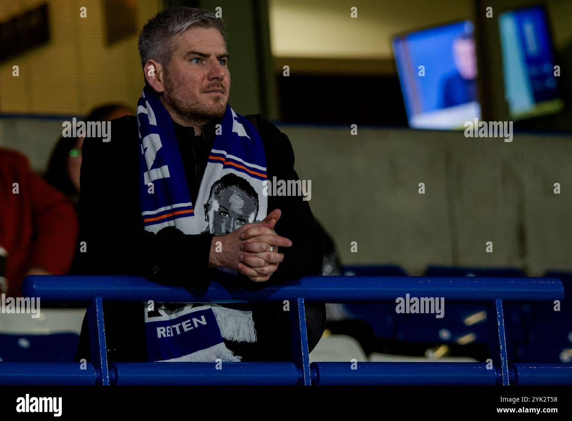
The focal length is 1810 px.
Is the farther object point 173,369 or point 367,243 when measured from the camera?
point 367,243

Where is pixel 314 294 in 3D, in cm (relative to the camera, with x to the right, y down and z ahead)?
(7, 21, 443)

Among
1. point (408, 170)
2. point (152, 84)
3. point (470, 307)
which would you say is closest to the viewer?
point (152, 84)

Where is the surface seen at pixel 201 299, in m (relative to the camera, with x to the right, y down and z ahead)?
(-0.20, 0.21, 4.30)

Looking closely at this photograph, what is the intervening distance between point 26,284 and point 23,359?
14.0 ft

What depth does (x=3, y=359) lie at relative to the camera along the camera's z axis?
8259mm

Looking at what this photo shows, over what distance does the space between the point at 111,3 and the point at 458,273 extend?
3.35 metres

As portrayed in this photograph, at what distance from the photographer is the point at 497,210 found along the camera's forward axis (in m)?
15.1

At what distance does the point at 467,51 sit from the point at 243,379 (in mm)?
12192

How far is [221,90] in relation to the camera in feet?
16.3

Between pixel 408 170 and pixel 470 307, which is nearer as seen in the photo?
pixel 470 307

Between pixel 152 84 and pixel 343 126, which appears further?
pixel 343 126

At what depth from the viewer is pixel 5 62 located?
43.9 ft

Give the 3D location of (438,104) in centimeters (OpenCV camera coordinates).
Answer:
(132, -92, 1577)

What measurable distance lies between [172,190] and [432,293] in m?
0.72

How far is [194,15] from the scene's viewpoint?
16.6 feet

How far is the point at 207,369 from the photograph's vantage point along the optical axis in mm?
4180

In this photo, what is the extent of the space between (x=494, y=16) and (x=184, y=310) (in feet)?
38.9

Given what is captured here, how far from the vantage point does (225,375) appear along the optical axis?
418 centimetres

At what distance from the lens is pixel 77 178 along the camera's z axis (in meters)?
9.31

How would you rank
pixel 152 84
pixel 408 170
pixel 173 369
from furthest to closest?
1. pixel 408 170
2. pixel 152 84
3. pixel 173 369

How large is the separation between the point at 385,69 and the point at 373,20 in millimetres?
442

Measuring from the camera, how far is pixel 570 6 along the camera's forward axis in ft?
55.2
